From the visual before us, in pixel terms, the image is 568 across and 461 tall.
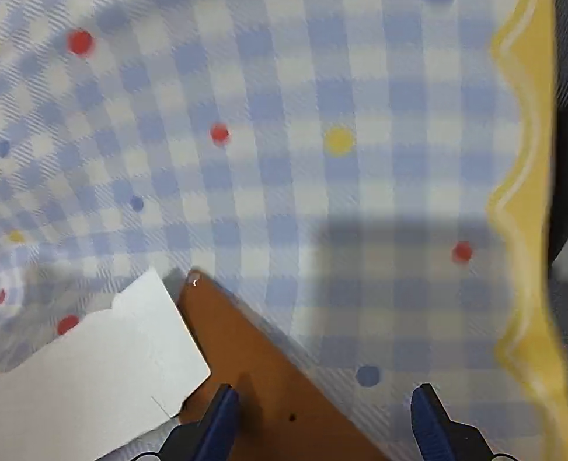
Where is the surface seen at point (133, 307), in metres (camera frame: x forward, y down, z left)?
(0.175, 0.037, 0.079)

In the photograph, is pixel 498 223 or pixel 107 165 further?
pixel 107 165

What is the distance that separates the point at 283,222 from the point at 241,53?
0.082m

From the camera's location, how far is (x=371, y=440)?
0.357 ft

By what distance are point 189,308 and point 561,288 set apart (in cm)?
18.6

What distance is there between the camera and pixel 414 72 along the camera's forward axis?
0.130m

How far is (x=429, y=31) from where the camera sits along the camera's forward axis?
120 millimetres

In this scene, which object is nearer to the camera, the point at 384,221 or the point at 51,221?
the point at 384,221

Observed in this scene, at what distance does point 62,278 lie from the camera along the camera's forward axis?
0.712 ft

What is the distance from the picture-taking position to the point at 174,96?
156 millimetres

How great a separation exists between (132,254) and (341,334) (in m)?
0.133

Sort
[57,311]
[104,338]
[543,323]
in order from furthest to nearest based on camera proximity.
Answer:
1. [57,311]
2. [104,338]
3. [543,323]

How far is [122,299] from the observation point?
0.182 meters

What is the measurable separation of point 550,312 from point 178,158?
0.194m

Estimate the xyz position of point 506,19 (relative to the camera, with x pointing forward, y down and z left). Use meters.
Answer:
(0.107, -0.092, -0.084)

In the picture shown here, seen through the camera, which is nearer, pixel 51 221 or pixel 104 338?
pixel 104 338

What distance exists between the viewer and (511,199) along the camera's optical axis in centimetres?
13.9

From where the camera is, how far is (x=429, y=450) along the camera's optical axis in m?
0.082

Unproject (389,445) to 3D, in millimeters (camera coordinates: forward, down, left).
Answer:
(106, 75, -36)

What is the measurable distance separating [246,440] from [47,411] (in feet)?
0.353

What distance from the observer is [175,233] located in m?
0.192

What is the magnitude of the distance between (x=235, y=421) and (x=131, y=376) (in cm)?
6.7

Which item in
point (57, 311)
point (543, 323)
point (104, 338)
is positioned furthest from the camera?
point (57, 311)
